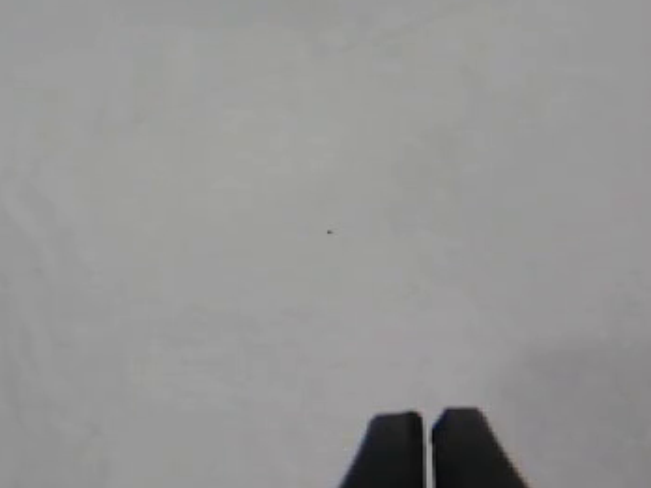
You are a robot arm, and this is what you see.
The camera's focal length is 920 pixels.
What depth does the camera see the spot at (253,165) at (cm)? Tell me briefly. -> Seen from the camera, the spot at (253,165) lies at a depth of 26.3 cm.
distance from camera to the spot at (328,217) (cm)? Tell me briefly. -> The z-distance from the camera to the spot at (328,217) is 24.7 cm.
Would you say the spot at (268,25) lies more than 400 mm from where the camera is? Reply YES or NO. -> NO
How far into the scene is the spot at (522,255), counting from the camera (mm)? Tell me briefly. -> The camera sees the spot at (522,255) at a depth of 231 mm.
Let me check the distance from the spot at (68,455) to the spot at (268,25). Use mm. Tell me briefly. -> The spot at (68,455) and the spot at (268,25) are 149 mm apart.
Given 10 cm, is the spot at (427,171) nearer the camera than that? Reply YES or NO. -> NO
